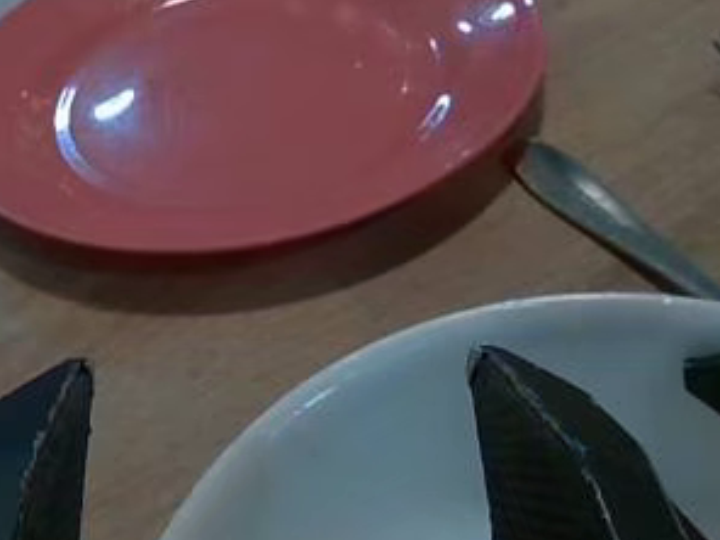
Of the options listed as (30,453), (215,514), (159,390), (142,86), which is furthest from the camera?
(142,86)

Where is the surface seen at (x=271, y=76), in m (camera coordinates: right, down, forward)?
(-0.031, -0.066, 0.344)

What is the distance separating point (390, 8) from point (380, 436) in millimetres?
218

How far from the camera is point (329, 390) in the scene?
7.06 inches

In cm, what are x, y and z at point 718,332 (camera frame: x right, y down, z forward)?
(6.2, 1.1, 18.8)

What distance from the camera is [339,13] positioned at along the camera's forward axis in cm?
37.1

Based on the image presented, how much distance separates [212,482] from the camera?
16.6cm

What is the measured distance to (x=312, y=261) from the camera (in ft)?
0.939

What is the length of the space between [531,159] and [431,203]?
0.110 feet

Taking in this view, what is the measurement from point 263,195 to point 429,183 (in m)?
0.049

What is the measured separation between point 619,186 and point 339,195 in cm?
8.0

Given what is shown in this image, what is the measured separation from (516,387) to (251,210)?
196mm

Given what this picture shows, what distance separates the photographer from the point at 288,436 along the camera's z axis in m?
0.175

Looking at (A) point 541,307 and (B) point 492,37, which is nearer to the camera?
(A) point 541,307

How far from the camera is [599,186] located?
300 mm

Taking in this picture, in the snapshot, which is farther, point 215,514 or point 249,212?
point 249,212

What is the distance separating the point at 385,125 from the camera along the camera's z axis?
1.041 feet

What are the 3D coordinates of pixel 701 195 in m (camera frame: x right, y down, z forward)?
(0.093, -0.021, 0.296)

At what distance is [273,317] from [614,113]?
0.130 metres

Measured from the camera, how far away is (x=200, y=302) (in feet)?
0.911

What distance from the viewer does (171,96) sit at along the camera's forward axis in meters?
0.340

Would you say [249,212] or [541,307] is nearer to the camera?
[541,307]

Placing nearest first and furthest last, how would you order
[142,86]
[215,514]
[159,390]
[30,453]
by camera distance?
[30,453] < [215,514] < [159,390] < [142,86]
